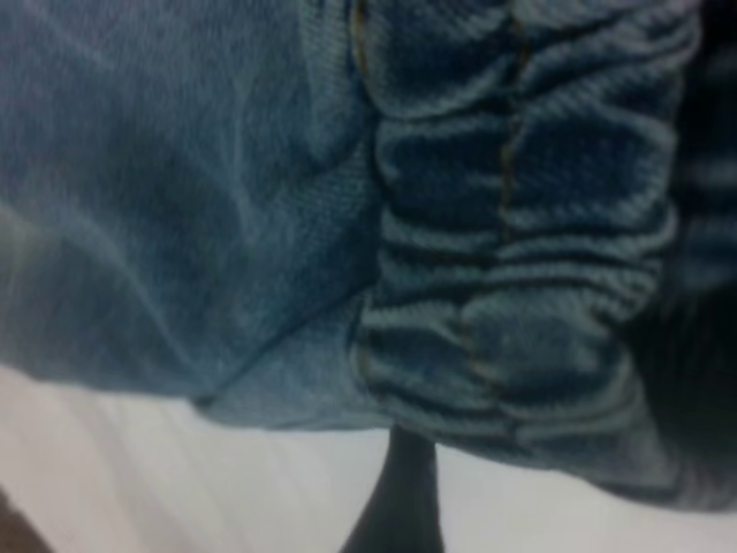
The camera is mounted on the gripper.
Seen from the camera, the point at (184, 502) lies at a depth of 39.6 cm.
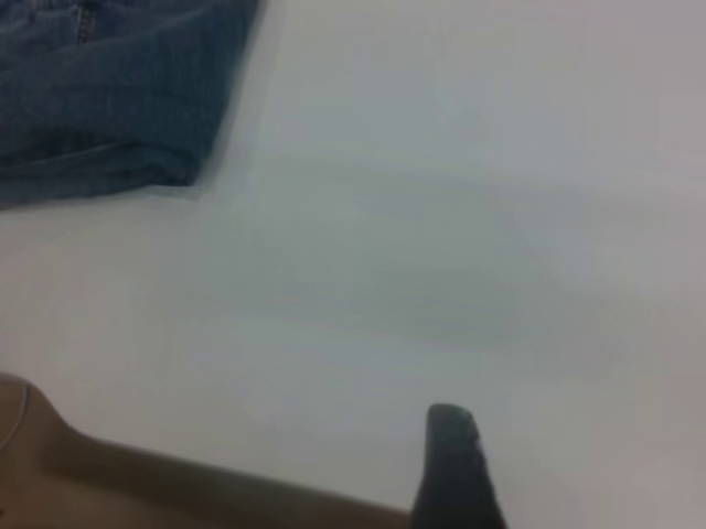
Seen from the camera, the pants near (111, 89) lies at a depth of 49.5 cm.
